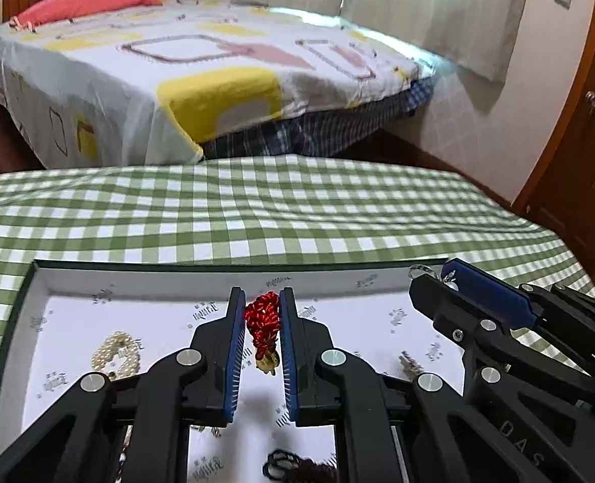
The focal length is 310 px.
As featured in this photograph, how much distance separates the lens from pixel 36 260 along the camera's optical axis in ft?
0.523

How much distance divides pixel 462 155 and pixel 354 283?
1.551m

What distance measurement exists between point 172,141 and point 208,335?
1.035ft

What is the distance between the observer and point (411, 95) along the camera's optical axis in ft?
3.851

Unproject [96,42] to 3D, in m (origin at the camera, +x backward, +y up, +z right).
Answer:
(-0.465, 0.427, -0.422)

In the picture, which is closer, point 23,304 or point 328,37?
point 23,304

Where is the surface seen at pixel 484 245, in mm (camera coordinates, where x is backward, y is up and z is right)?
(-339, -8, 235)

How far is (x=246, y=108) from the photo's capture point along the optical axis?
1.386 feet

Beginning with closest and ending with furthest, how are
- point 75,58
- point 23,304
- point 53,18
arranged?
point 23,304, point 75,58, point 53,18

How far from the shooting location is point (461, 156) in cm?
146.0

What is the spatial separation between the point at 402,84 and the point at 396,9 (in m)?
0.528

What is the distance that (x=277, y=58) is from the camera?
1.787ft

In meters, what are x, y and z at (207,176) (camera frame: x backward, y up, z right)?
(-0.338, 0.073, -0.101)

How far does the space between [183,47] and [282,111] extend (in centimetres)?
24.7

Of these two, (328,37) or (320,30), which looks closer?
(328,37)

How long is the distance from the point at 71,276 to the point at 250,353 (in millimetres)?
135

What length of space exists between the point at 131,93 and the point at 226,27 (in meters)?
0.625

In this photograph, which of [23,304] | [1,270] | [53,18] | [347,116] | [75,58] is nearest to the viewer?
[23,304]

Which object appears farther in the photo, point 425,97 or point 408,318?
point 425,97

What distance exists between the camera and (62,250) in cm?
20.8

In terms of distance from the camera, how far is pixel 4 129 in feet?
3.634

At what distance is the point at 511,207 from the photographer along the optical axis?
1412 mm

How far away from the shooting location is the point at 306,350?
0.085 metres
